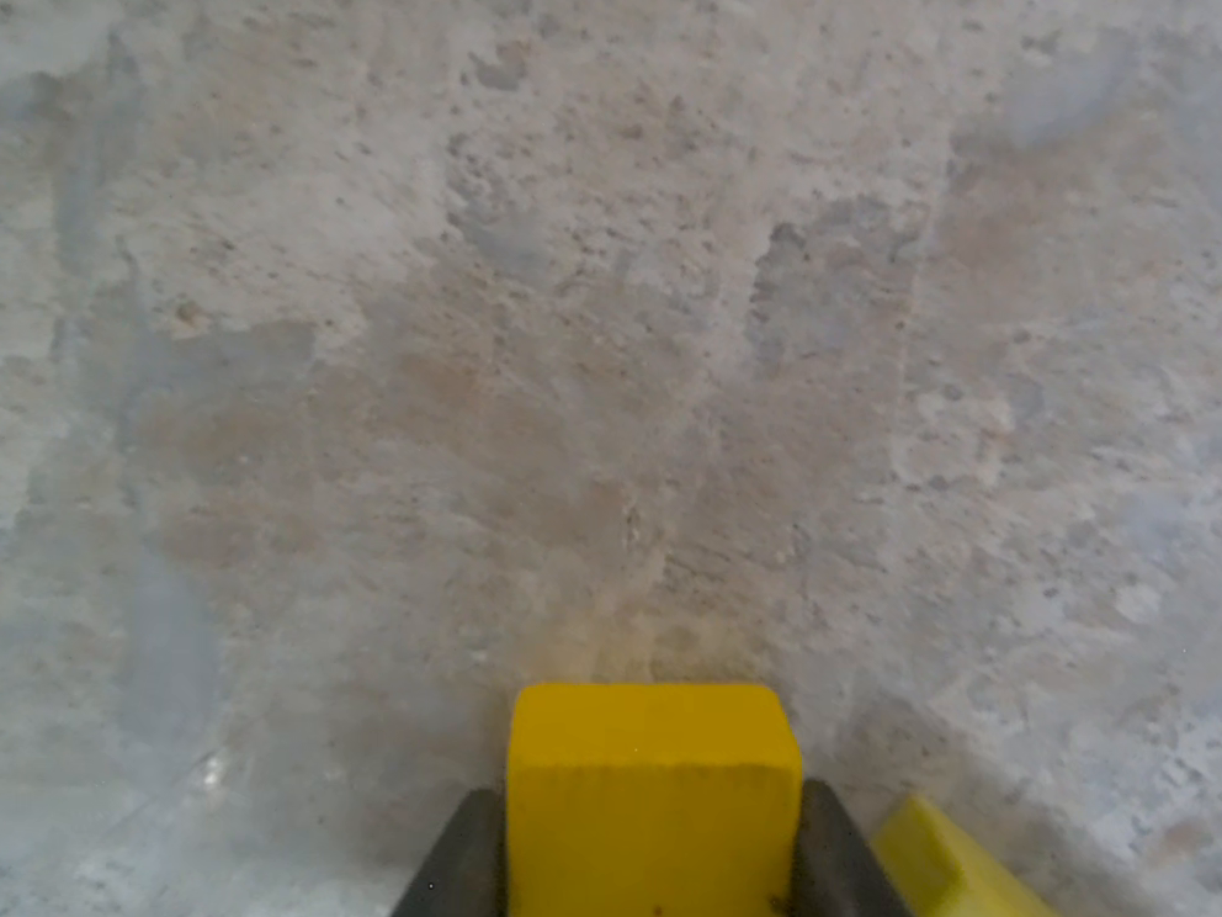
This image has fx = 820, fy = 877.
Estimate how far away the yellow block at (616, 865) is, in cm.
7.9
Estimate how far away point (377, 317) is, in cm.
8.5
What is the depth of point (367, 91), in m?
0.082
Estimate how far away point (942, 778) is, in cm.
9.8
